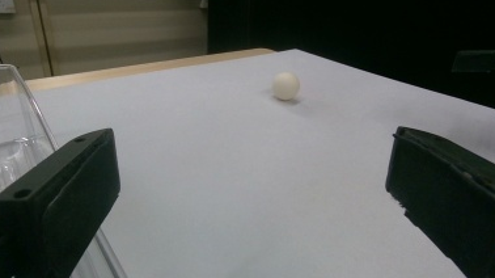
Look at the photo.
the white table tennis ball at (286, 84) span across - 1.4 inches
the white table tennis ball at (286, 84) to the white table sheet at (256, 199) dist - 8.2 inches
